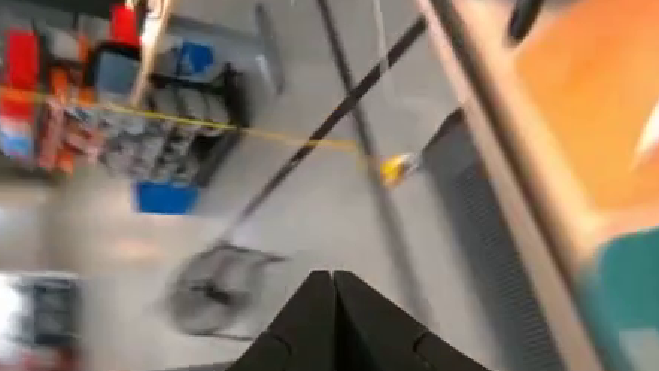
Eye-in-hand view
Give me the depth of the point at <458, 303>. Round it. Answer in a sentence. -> The camera is separated from the point at <458, 303> by 173 centimetres.
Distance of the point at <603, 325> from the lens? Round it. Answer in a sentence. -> The distance between the lens and the point at <603, 325> is 42 centimetres.
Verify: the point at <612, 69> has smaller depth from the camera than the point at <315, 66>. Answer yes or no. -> Yes
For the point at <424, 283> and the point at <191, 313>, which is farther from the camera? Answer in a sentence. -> Measured from the camera, the farther of the point at <424, 283> and the point at <191, 313> is the point at <191, 313>.
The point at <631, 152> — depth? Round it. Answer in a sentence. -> Measured from the camera, the point at <631, 152> is 47 centimetres away.
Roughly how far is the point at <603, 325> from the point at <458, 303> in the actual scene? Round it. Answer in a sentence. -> The point at <458, 303> lies at a distance from the point at <603, 325> of about 136 centimetres.
